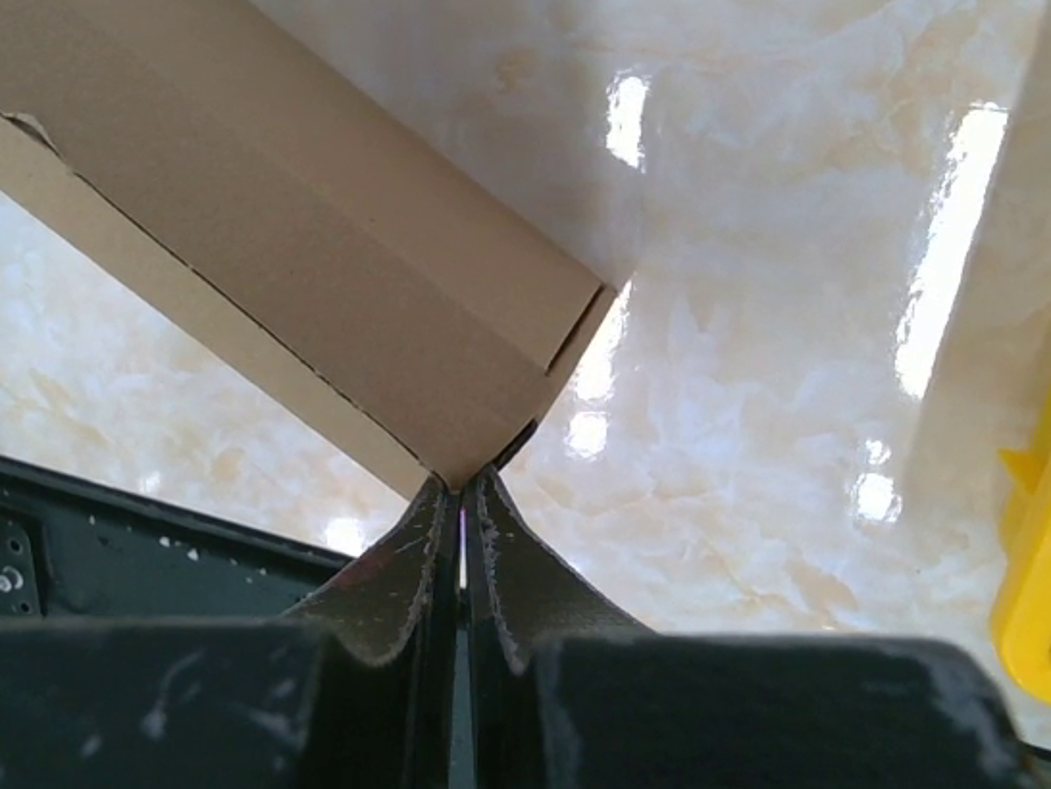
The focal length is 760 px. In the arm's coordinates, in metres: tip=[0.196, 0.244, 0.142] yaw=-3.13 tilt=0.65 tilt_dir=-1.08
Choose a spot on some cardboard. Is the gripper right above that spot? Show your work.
Cardboard: pixel (95, 74)
Spot straight below the gripper: (591, 325)
Gap right in the picture: about -0.082 m
Gap up in the picture: about 0.076 m
Picture right, in the arm's axes = (cos(yaw), sin(yaw)) = (cos(-3.13), sin(-3.13)) = (-1.000, -0.012)
Picture up, in the arm's axes = (-sin(yaw), cos(yaw)) = (0.012, -1.000)
Move = gap right * picture right + gap up * picture up = -0.082 * (-1.000, -0.012) + 0.076 * (0.012, -1.000) = (0.083, -0.075) m
New position = tip + move = (0.196, 0.244) + (0.083, -0.075) = (0.279, 0.169) m
Length of the move = sqrt(0.083^2 + (-0.075)^2) = 0.112 m
Lined up (within 0.02 m)? 0.112 >= 0.02, so no
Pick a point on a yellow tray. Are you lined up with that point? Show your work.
Yellow tray: pixel (1046, 612)
Spot straight below the gripper: (591, 325)
Gap right in the picture: about 0.132 m
Gap up in the picture: about -0.051 m
Picture right, in the arm's axes = (cos(yaw), sin(yaw)) = (cos(-3.13), sin(-3.13)) = (-1.000, -0.012)
Picture up, in the arm's axes = (-sin(yaw), cos(yaw)) = (0.012, -1.000)
Move = gap right * picture right + gap up * picture up = 0.132 * (-1.000, -0.012) + (-0.051) * (0.012, -1.000) = (-0.133, 0.049) m
New position = tip + move = (0.196, 0.244) + (-0.133, 0.049) = (0.063, 0.293) m
Length of the move = sqrt((-0.133)^2 + 0.049^2) = 0.142 m
Lined up (within 0.02 m)? 0.142 >= 0.02, so no
